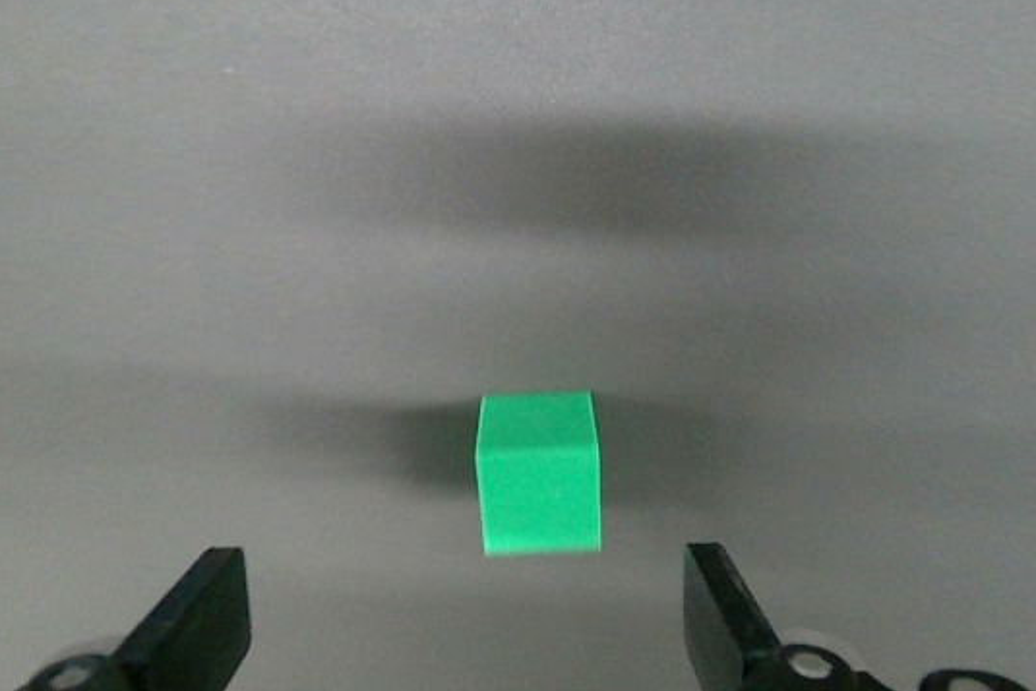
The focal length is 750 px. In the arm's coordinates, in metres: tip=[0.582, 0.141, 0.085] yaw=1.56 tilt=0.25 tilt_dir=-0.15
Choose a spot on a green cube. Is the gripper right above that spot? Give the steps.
Green cube: pixel (537, 448)
Going straight down, the gripper lands at: (485, 470)
Offset right in the picture ≈ 0.015 m
Offset up in the picture ≈ 0.006 m
Picture right, in the arm's axes = (cos(yaw), sin(yaw)) = (cos(1.56), sin(1.56)) = (0.011, 1.000)
Picture up, in the arm's axes = (-sin(yaw), cos(yaw)) = (-1.000, 0.011)
Move = offset right · picture right + offset up · picture up = 0.015 · (0.011, 1.000) + 0.006 · (-1.000, 0.011) = (-0.006, 0.015) m
New position = tip + move = (0.582, 0.141) + (-0.006, 0.015) = (0.576, 0.156) m
Length of the move = √((-0.006)² + 0.015²) = 0.016 m
Lined up (within 0.02 m)? 0.016 < 0.02, so yes
